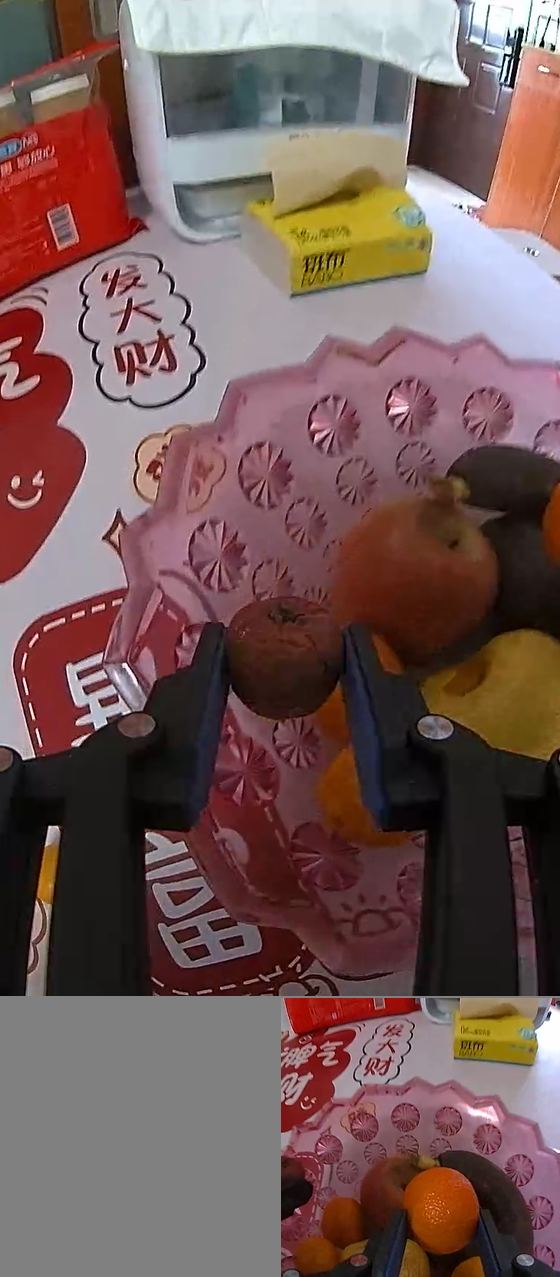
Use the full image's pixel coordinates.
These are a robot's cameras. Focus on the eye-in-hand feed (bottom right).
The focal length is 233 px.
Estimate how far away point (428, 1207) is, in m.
0.106
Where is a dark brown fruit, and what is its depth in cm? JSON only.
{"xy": [500, 1190], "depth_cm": 18.0}
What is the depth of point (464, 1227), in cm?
10.5
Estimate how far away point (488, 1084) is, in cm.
32.1
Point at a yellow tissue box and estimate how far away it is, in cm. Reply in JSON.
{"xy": [496, 1039], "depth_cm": 30.9}
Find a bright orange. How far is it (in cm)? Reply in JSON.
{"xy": [442, 1211], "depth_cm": 10.4}
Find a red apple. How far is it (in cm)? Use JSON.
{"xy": [383, 1190], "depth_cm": 17.4}
